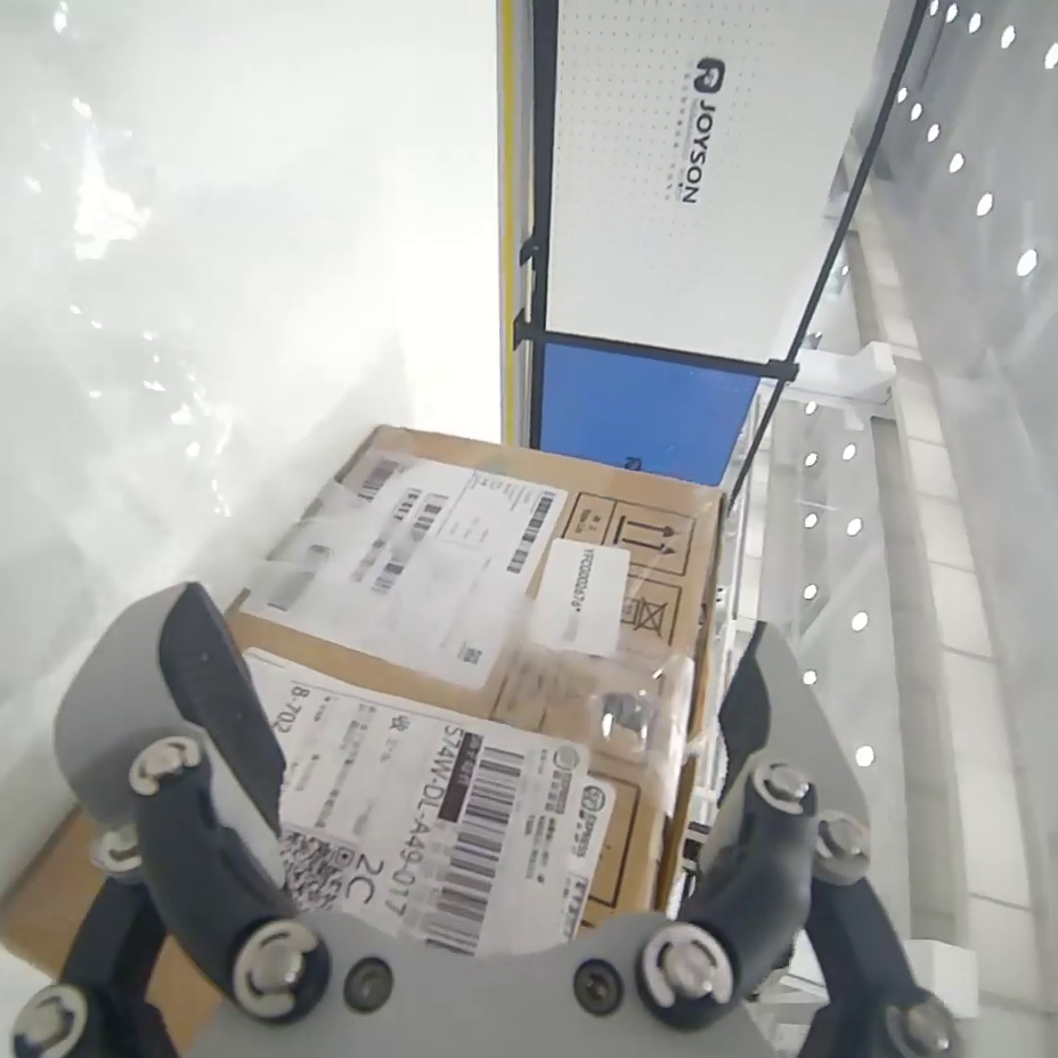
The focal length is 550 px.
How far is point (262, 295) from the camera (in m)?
0.175
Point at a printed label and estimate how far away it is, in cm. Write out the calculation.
Pixel: (584, 583)
Edge pixels: (540, 590), (622, 603)
Span in the image = sqrt((622 - 540)^2 + (603 - 590)^2) = 83 px
Real span ≈ 3.1 cm
Distance = focal length * real span / span in the image = 550 * 3.1 / 83 = 20.5 cm
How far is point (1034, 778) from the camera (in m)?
6.304
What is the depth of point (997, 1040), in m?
5.152
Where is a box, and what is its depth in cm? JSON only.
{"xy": [659, 525], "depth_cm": 22.8}
